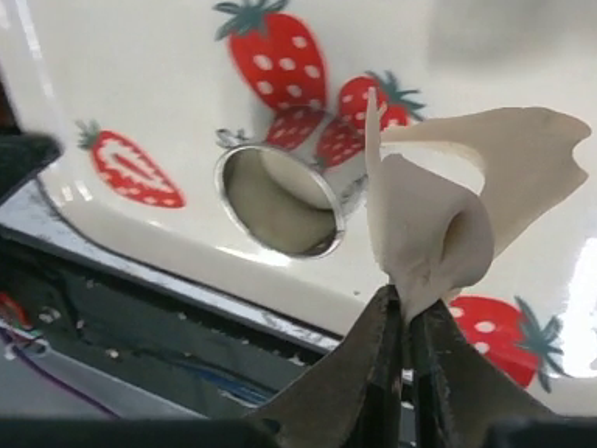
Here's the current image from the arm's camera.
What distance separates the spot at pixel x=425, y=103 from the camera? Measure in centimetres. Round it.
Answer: 26cm
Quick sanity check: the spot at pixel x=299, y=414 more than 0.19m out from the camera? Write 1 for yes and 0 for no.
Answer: 0
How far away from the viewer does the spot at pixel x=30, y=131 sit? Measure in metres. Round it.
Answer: 0.39m
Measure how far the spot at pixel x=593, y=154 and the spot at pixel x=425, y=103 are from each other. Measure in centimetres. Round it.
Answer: 7cm
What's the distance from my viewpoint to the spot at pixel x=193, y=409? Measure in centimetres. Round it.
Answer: 55cm
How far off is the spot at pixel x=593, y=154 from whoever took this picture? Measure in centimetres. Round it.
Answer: 24cm
